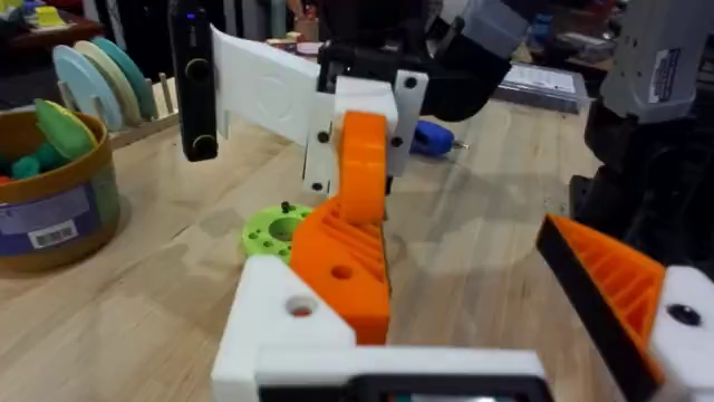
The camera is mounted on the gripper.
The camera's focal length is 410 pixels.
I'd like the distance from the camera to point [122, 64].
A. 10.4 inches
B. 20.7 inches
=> B.
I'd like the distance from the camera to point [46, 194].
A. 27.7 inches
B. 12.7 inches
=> B.
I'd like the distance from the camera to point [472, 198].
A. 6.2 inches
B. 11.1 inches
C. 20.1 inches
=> C.
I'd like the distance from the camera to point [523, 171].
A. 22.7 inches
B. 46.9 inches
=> A.
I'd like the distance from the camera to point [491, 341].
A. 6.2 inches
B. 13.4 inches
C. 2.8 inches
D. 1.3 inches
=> B.
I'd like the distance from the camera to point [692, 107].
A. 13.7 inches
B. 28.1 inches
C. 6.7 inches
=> A.
